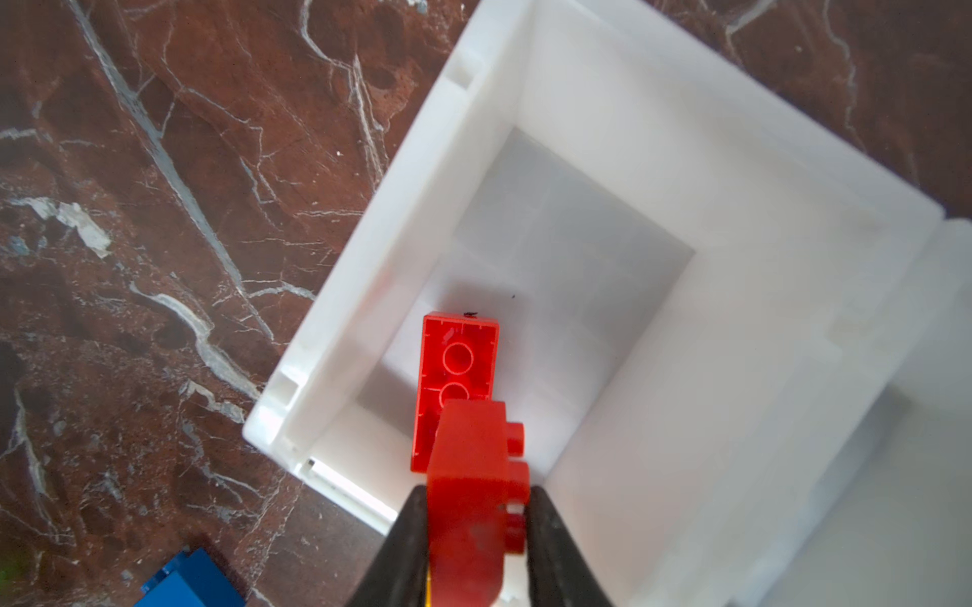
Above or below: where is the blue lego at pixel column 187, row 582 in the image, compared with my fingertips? In the image, the blue lego at pixel column 187, row 582 is below the fingertips.
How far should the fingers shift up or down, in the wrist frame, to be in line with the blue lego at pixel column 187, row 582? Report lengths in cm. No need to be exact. Shift 10 centimeters down to line up.
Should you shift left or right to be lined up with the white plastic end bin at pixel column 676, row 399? For the white plastic end bin at pixel column 676, row 399, it's right.
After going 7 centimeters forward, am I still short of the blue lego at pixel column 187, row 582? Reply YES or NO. NO
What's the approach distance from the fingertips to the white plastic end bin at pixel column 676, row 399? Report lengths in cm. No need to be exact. 3 centimeters more.
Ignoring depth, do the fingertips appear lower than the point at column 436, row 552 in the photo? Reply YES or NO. NO.
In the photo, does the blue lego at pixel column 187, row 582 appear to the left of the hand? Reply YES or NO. YES
